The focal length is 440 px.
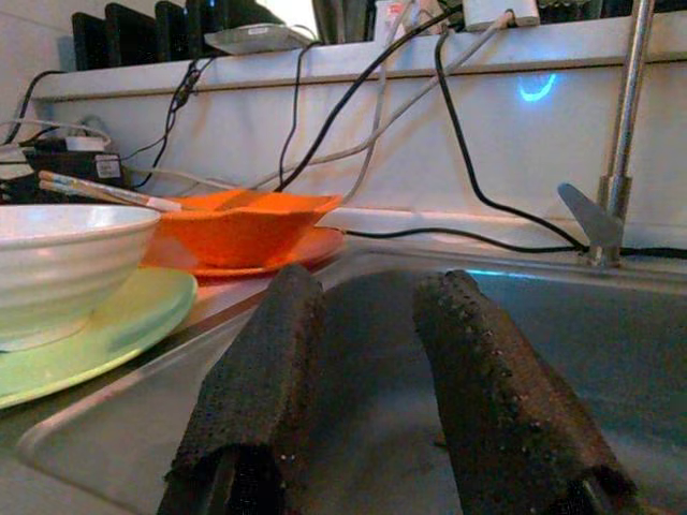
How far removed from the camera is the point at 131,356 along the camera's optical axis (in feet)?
0.695

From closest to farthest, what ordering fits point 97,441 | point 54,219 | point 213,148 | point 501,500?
point 501,500, point 97,441, point 54,219, point 213,148

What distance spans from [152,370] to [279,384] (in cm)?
18.8

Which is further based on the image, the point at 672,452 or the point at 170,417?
the point at 672,452

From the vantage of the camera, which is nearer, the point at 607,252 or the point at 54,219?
the point at 54,219

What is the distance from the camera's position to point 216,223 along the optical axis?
0.352m

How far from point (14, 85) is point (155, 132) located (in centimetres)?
28.7

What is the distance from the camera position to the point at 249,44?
541 millimetres

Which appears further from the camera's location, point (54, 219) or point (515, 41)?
point (515, 41)

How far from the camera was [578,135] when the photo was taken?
454mm

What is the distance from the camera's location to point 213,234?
36.3 centimetres

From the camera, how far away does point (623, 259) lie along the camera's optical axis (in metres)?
0.443

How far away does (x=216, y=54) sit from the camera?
61.1cm

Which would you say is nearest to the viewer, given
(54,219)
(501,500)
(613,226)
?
(501,500)

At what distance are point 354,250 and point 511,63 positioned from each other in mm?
258

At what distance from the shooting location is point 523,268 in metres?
0.431

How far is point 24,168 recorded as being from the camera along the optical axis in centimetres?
61.9

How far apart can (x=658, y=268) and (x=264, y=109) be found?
1.635ft

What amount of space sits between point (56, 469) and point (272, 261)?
0.862 ft

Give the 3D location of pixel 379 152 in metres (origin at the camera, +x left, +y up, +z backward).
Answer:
(-0.044, 0.124, -0.539)

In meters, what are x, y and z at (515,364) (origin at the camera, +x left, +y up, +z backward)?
(-0.027, -0.018, -0.068)

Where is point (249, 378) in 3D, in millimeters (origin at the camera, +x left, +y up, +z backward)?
(14, -19, -64)

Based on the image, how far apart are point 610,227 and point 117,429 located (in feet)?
1.341
